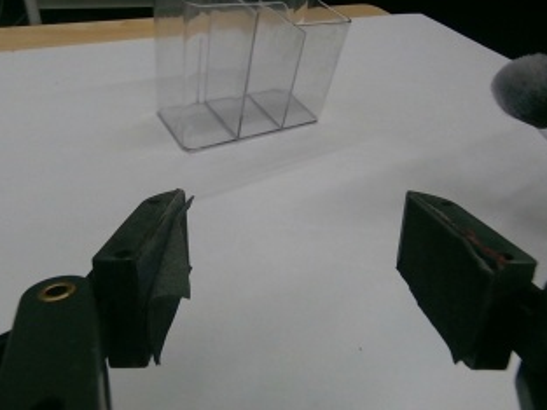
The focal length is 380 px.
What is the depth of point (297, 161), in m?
0.288
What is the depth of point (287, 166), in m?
0.282
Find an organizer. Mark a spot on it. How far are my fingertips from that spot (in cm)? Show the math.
Where the fingertips would meet: pixel (291, 226), depth ≈ 11.4 cm
Organizer: pixel (249, 44), depth ≈ 23.4 cm
Forward = object depth − fingertip depth = 23.4 − 11.4 = 12.0 cm
Right of the fingertips ≈ -1.6 cm
Down from the fingertips ≈ -10.4 cm
Straight-line distance = √(forward² + right² + down²) = √(12.0² + (-1.6)² + (-10.4)²) = 16.0 cm
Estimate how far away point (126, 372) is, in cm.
16.2
